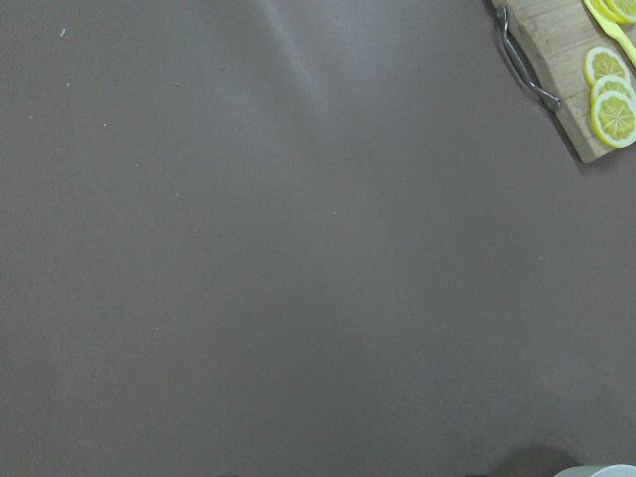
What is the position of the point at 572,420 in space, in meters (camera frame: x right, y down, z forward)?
(0.214, 0.151, 0.388)

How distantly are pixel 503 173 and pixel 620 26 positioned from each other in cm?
24.1

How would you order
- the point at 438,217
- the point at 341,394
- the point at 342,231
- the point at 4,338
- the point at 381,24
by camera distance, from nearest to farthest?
1. the point at 4,338
2. the point at 341,394
3. the point at 342,231
4. the point at 438,217
5. the point at 381,24

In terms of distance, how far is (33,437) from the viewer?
0.278 meters

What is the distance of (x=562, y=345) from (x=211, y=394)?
30.0 centimetres

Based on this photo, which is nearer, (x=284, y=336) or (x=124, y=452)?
(x=124, y=452)

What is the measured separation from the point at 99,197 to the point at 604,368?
1.443 feet

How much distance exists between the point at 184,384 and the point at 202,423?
29 mm

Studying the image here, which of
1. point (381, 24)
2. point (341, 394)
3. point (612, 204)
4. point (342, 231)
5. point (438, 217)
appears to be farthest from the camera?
point (612, 204)

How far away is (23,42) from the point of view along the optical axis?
1.079 feet

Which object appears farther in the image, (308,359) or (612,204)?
(612,204)

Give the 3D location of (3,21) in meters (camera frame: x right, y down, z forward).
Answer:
(-0.226, -0.158, 0.328)

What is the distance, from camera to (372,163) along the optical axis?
0.389 m

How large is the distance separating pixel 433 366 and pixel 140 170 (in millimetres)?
267

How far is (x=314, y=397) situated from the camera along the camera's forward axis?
1.089ft

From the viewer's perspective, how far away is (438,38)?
440 millimetres

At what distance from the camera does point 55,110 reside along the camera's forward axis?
1.066 feet

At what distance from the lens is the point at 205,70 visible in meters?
0.364

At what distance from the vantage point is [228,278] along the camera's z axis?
1.094 ft

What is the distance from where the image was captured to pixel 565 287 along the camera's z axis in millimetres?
418

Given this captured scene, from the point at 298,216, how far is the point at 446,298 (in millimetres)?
140

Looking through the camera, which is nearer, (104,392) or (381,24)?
(104,392)

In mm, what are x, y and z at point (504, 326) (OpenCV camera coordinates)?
(157, 72, 390)
